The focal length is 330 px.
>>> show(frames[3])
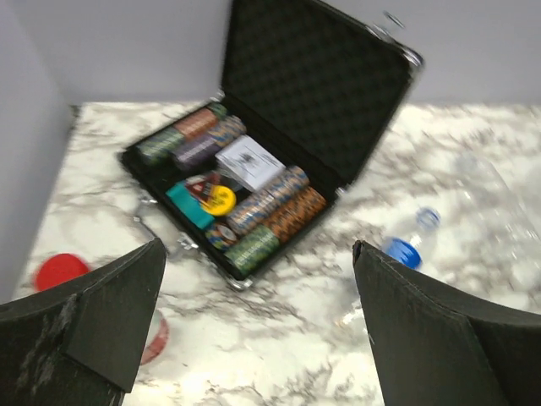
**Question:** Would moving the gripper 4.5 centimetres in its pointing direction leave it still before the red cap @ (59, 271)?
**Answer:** Nope

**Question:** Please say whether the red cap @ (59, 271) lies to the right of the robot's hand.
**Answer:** Nope

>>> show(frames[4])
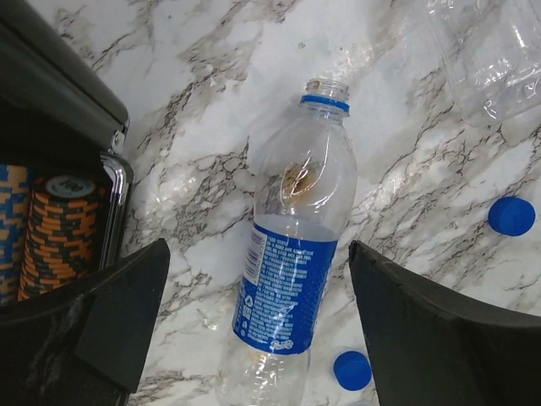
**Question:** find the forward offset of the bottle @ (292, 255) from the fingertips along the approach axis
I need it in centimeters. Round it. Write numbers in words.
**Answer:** Two centimetres

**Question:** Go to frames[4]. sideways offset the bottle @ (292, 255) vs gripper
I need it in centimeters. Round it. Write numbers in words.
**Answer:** Two centimetres right

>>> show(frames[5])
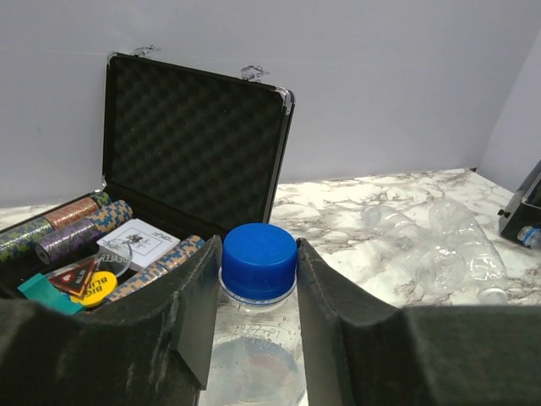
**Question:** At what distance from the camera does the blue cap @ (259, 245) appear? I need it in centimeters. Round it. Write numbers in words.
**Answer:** Thirteen centimetres

